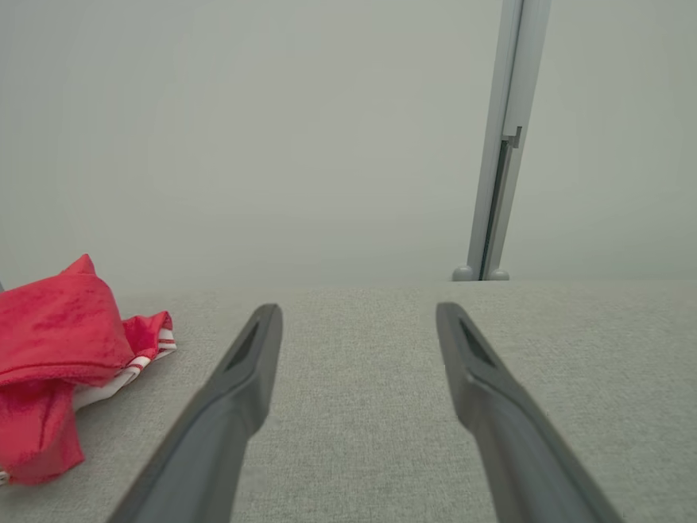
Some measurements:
What distance separates pixel (352, 447) from pixel (288, 204)? (in centimetres) No need to be exact. 54
Say the depth of pixel (288, 204). (in centimetres) No need to be exact. 72
Is it pixel (140, 52) or pixel (550, 251) that's farther from the camera? pixel (550, 251)
Compare the depth of pixel (355, 441) and pixel (203, 189). Which is farther? pixel (203, 189)
If I'm looking through this camera, how far away is pixel (352, 447)? (in centimetres) No need to be exact. 23
